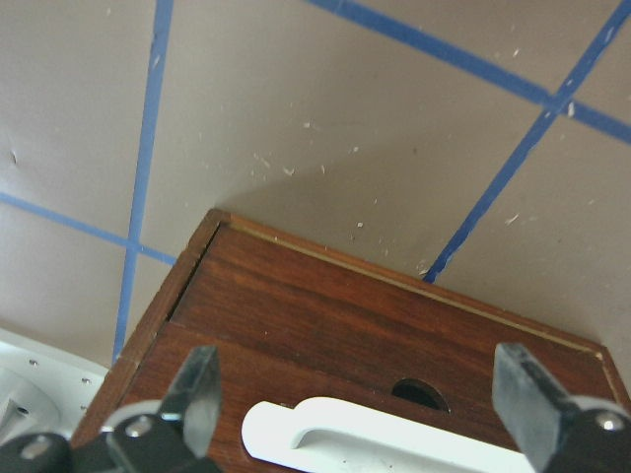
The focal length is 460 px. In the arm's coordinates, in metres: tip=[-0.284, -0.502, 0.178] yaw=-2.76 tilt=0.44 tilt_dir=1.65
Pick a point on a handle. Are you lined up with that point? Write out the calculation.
Handle: pixel (393, 439)
Going straight down, the gripper lands at: (382, 134)
Gap right in the image ≈ 0.018 m
Gap up in the image ≈ -0.092 m
Image right, in the arm's axes = (cos(yaw), sin(yaw)) = (cos(-2.76), sin(-2.76)) = (-0.928, -0.372)
Image up, in the arm's axes = (-sin(yaw), cos(yaw)) = (0.372, -0.928)
Move = gap right × image right + gap up × image up = 0.018 × (-0.928, -0.372) + (-0.092) × (0.372, -0.928) = (-0.051, 0.079) m
New position = tip + move = (-0.284, -0.502) + (-0.051, 0.079) = (-0.335, -0.423) m
Distance to move = √((-0.051)² + 0.079²) = 0.094 m
Lined up (within 0.02 m)? 0.094 ≥ 0.02, so no
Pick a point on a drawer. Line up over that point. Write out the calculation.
Drawer: pixel (376, 314)
Going straight down, the gripper lands at: (382, 134)
Gap right in the image ≈ 0.004 m
Gap up in the image ≈ -0.115 m
Image right, in the arm's axes = (cos(yaw), sin(yaw)) = (cos(-2.76), sin(-2.76)) = (-0.928, -0.372)
Image up, in the arm's axes = (-sin(yaw), cos(yaw)) = (0.372, -0.928)
Move = gap right × image right + gap up × image up = 0.004 × (-0.928, -0.372) + (-0.115) × (0.372, -0.928) = (-0.046, 0.105) m
New position = tip + move = (-0.284, -0.502) + (-0.046, 0.105) = (-0.330, -0.397) m
Distance to move = √((-0.046)² + 0.105²) = 0.115 m
Already lined up (within 0.02 m)? 0.115 ≥ 0.02, so no
